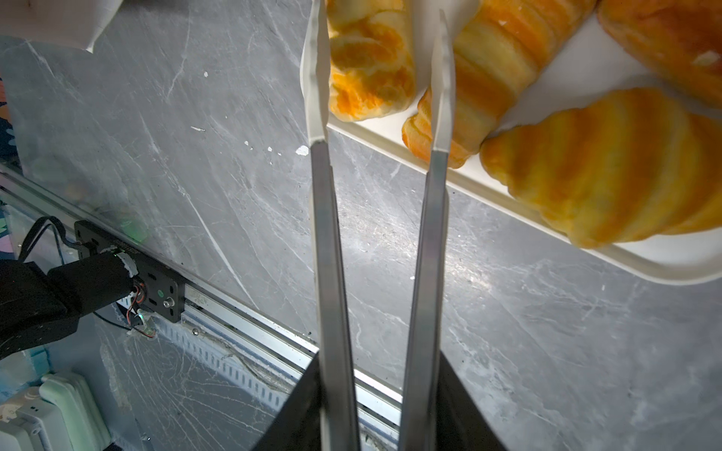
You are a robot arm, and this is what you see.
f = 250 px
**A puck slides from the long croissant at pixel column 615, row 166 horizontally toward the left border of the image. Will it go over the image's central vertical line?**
yes

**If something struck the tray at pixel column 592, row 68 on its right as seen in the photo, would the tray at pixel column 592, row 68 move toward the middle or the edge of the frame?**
the middle

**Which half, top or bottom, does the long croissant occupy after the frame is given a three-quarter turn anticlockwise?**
bottom

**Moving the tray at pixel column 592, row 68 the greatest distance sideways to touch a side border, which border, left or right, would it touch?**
left

